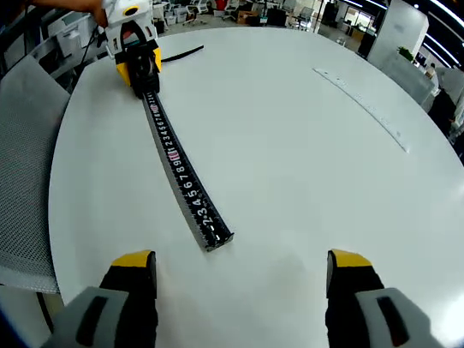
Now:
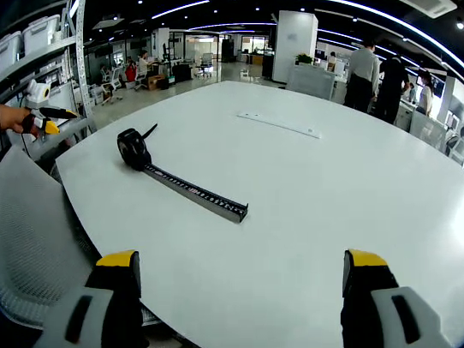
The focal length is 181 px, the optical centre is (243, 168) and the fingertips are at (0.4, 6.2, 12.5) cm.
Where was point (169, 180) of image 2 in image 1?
[157, 125]
